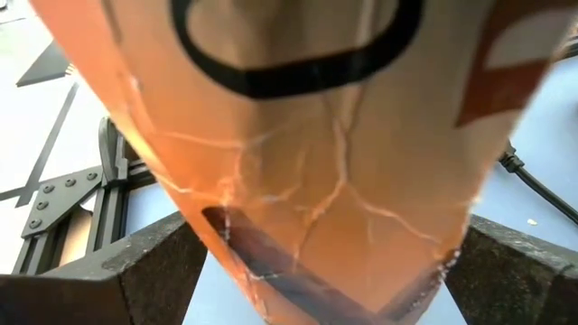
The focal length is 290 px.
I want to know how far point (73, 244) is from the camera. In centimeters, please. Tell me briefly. It's roughly 23.9 centimetres from the lens.
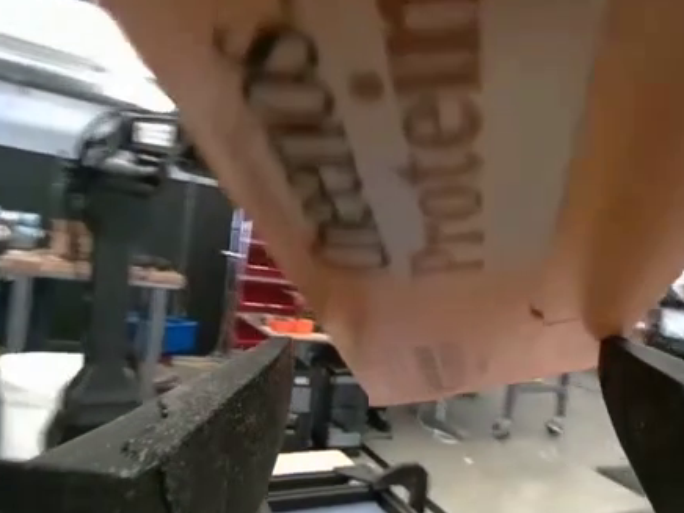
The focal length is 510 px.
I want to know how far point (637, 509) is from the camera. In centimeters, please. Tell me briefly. It's roughly 246.4 centimetres from the lens.
